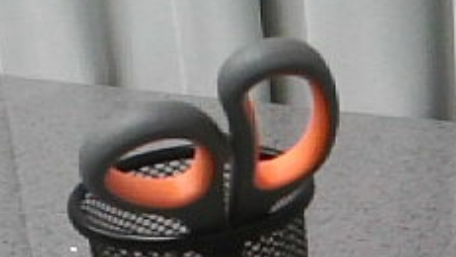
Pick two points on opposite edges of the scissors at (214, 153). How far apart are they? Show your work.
Actual size ~ 7.4 cm
Edges: (122, 206), (333, 87)
Apparent size = sqrt((333 - 122)**2 + (206 - 87)**2) = 242 px
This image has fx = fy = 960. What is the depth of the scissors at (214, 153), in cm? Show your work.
Distance from the camera = focal length * actual size / apparent size = 960 * 7.4 / 242 = 29.4 cm
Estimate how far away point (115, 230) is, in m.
0.327
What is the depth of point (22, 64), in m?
0.856
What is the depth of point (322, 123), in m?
0.298
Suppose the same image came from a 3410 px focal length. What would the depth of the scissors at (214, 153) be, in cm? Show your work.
Distance from the camera = focal length * actual size / apparent size = 3410 * 7.4 / 242 = 104.3 cm
